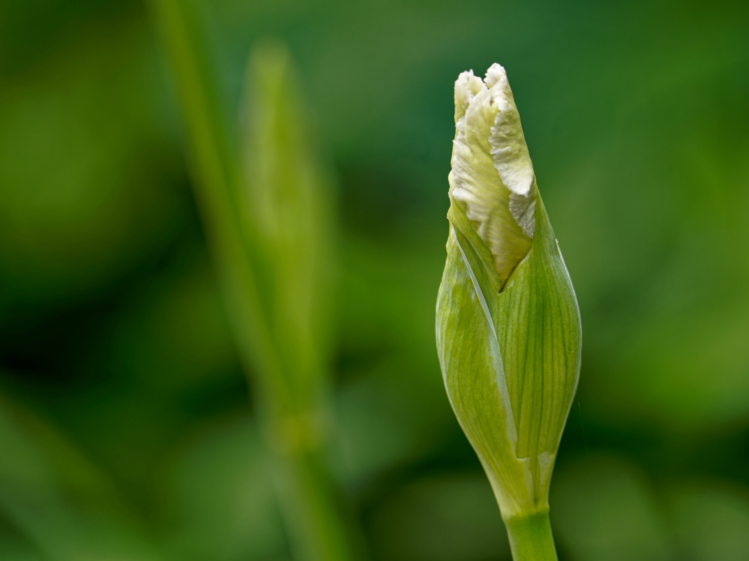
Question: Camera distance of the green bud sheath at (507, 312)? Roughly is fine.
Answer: The distance between the lens and the green bud sheath at (507, 312) is 0.15 metres.

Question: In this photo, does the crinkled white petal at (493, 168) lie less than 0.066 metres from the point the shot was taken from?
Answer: nope

